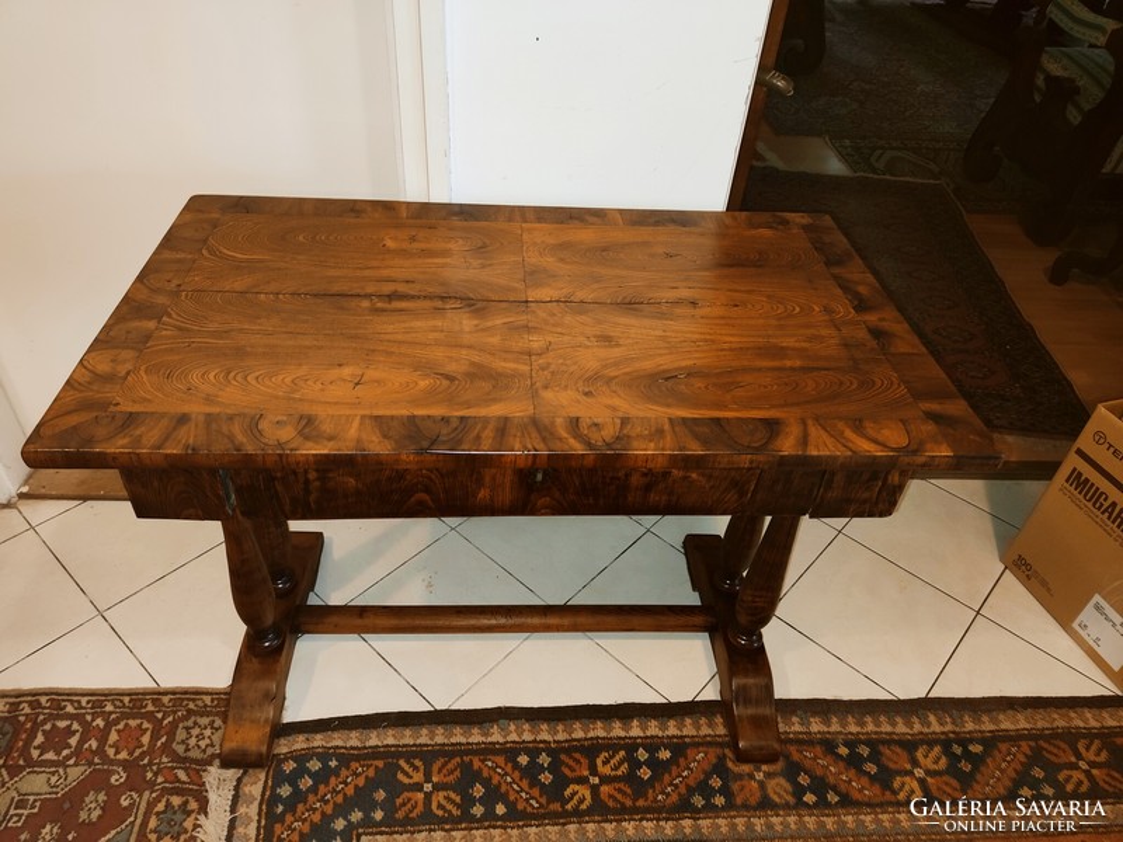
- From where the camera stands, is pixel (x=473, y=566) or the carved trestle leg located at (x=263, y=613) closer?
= carved trestle leg located at (x=263, y=613)
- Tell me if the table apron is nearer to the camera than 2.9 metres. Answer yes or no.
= yes
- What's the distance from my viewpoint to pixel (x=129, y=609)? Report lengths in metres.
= 1.86
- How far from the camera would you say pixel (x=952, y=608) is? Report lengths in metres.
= 2.02
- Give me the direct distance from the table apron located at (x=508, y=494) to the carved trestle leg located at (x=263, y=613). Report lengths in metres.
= 0.61
